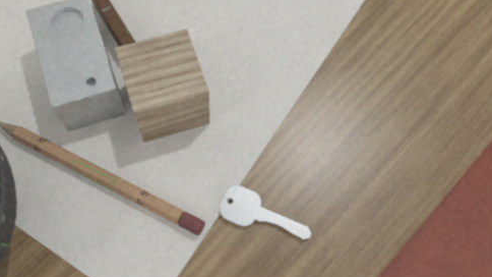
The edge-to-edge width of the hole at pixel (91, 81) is 6mm.
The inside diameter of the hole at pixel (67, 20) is 19mm.
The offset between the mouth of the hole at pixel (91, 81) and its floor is 5mm.
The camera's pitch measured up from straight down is 22°.
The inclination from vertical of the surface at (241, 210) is 90°.
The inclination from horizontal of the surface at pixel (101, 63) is 0°.
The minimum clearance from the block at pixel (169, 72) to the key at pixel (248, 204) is 45mm.
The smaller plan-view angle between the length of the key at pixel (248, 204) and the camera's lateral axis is 23°.
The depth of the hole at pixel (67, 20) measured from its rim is 3mm.
